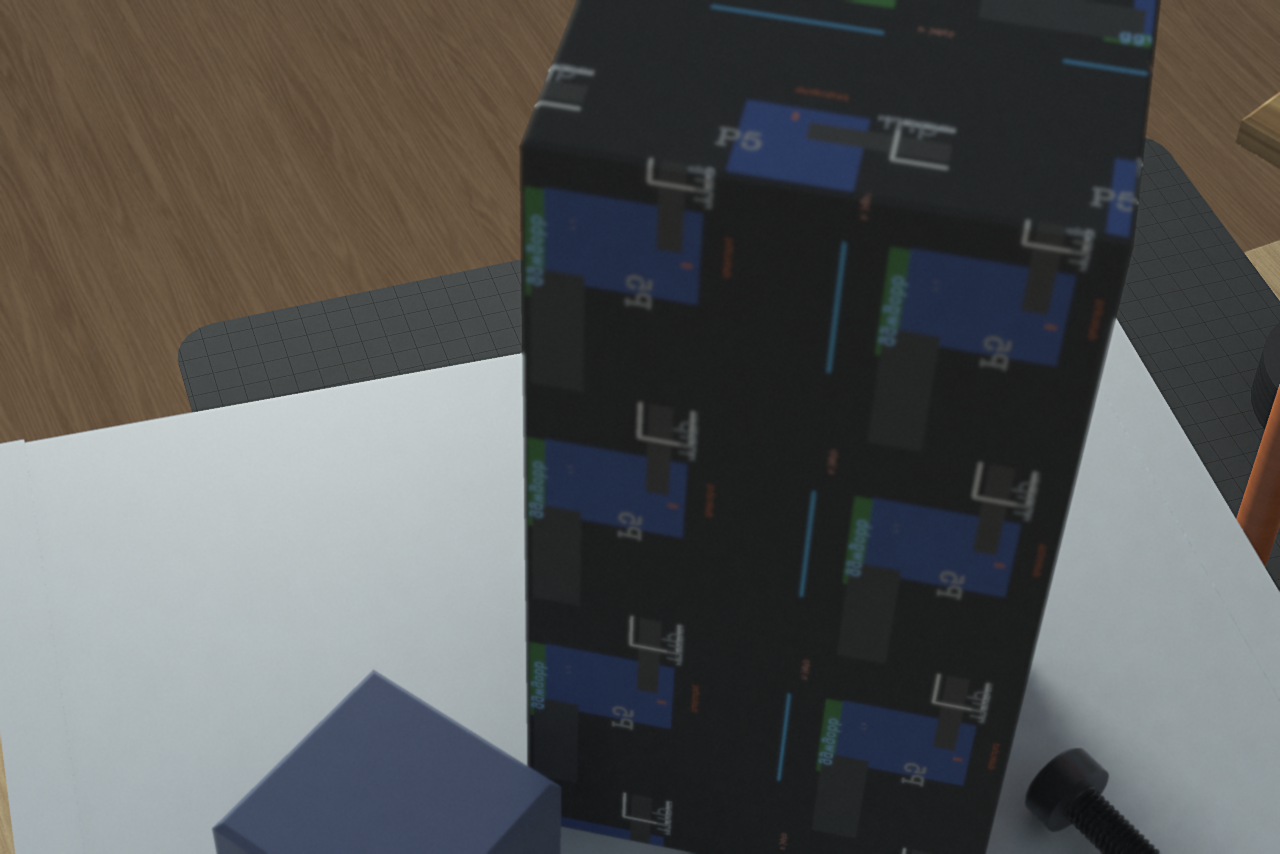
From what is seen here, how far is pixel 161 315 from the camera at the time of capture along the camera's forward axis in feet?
6.74

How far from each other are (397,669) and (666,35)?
0.17 meters

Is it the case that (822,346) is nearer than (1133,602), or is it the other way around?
(822,346)

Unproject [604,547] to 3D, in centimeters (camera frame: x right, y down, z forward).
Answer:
(-0.6, 1.9, 37.7)

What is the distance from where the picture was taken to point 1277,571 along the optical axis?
2.406 ft

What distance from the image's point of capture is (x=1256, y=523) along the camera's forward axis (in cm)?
56.7

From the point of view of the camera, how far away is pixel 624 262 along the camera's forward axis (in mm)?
331

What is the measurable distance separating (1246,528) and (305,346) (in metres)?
0.34

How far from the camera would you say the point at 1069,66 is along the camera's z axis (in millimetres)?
334

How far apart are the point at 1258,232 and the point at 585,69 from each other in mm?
1928

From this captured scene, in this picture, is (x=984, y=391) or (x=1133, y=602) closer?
(x=984, y=391)

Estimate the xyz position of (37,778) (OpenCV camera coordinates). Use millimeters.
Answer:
(-112, 65, 442)

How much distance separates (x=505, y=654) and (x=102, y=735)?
0.08 meters

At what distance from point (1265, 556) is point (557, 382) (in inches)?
11.05

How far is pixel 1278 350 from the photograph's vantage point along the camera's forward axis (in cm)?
77.3

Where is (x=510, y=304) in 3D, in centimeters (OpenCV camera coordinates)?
(-4.4, -4.2, 80.5)

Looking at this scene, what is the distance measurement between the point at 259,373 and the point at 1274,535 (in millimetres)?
349

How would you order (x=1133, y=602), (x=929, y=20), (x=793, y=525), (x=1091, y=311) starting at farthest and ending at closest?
(x=1133, y=602) > (x=793, y=525) > (x=929, y=20) > (x=1091, y=311)

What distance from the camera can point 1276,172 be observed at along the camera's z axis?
87.62 inches

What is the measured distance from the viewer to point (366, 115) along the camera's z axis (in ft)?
7.37

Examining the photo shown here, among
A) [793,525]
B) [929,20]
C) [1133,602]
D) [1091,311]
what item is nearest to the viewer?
[1091,311]

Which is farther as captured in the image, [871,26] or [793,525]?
[793,525]

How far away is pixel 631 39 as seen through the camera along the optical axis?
33.5 cm
